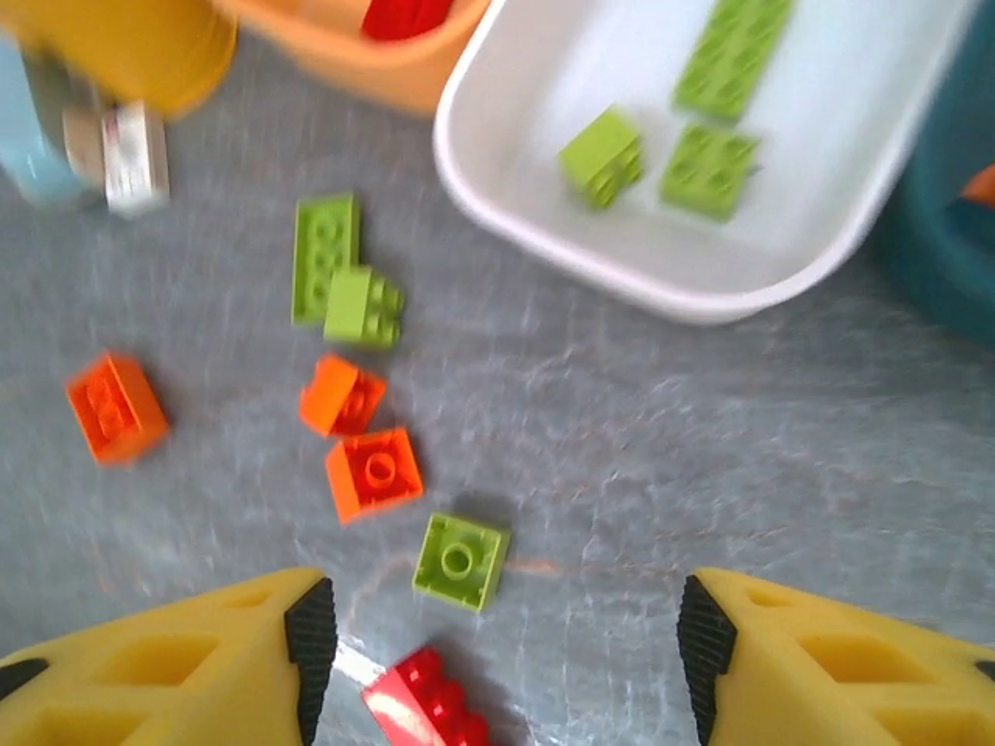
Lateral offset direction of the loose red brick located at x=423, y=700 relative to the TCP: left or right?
It's left for the loose red brick located at x=423, y=700.
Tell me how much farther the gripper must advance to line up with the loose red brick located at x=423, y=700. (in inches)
Roughly 3.5 in ahead of the tips.
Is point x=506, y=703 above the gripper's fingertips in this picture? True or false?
False.
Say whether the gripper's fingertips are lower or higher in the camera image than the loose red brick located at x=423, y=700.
In the camera image, the gripper's fingertips appear higher than the loose red brick located at x=423, y=700.
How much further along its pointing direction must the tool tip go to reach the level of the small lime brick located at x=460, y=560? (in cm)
About 12.6 cm.
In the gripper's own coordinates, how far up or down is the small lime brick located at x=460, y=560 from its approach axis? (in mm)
The TCP, moving up or down in the end effector's frame to center on the small lime brick located at x=460, y=560, needs to go 113 mm down.
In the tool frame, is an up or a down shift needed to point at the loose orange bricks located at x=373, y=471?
For pointing at the loose orange bricks located at x=373, y=471, the required vertical shift in the gripper's own frame is down.
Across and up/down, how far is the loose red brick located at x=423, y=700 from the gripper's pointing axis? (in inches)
The alignment correction needed for the loose red brick located at x=423, y=700 in the gripper's own frame is 1.3 in to the left and 5.9 in down.
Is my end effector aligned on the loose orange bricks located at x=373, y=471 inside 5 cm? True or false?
False
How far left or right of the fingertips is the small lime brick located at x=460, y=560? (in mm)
My estimate is 19 mm to the left.
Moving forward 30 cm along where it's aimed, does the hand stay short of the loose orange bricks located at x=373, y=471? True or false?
False
